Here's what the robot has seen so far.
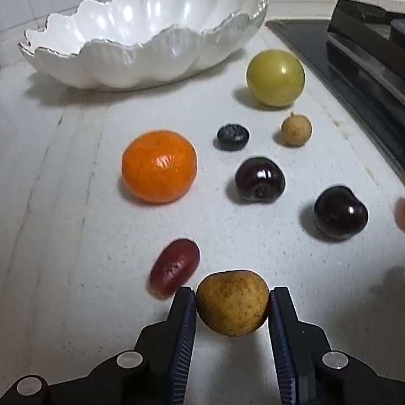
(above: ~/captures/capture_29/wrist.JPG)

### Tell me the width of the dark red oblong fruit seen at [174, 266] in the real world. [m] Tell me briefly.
Just about 0.018 m.

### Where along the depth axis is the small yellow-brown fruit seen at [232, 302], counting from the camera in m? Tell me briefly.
About 0.107 m.

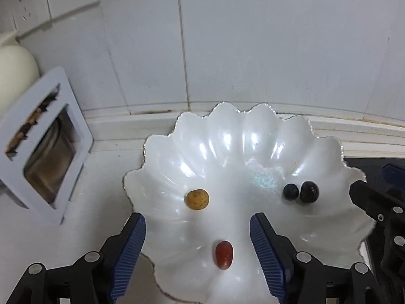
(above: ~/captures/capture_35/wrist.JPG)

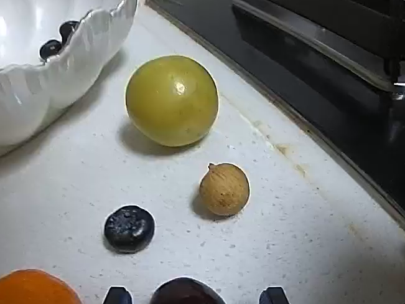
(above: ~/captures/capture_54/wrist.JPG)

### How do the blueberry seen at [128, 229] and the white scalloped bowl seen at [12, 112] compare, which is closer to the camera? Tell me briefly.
Looks like the blueberry.

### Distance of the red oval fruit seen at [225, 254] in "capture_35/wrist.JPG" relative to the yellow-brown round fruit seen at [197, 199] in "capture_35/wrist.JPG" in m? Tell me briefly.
They're about 0.074 m apart.

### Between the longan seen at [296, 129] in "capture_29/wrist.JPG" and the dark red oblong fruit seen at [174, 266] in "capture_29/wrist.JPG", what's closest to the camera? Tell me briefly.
The dark red oblong fruit is closer to the camera.

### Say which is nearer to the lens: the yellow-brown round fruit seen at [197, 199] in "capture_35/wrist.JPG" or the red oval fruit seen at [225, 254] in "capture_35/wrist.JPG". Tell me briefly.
Going with the red oval fruit.

